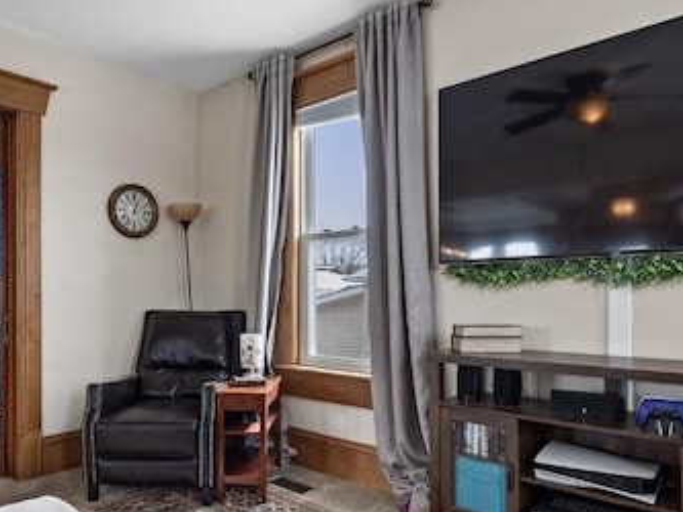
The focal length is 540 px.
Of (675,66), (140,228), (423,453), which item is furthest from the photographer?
(140,228)

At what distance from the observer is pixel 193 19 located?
123 inches

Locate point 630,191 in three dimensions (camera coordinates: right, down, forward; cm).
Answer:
(110, -24, 225)

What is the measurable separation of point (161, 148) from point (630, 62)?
294cm

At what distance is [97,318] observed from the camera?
3.47 meters

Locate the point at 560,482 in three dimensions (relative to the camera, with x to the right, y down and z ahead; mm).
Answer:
(815, 859, 2062)

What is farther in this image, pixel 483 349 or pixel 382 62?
pixel 382 62

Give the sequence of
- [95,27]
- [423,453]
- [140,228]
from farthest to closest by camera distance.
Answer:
[140,228]
[95,27]
[423,453]

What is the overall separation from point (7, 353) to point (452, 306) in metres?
2.65

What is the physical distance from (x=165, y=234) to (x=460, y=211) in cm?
223

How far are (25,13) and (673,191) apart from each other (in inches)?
130

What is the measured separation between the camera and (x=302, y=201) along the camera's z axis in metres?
3.63

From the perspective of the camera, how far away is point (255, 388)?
115 inches

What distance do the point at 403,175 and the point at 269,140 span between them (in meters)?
1.09

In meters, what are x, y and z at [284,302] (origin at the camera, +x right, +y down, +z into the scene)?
(-0.40, 0.32, 3.57)

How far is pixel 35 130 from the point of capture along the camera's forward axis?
127 inches

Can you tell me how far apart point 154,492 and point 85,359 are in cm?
107

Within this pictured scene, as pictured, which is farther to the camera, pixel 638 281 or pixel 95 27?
pixel 95 27

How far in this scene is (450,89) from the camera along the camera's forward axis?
277cm

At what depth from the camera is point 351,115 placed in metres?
3.41

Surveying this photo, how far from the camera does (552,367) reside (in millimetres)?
2036

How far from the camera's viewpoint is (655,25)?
2.24 meters

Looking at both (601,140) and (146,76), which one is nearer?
(601,140)
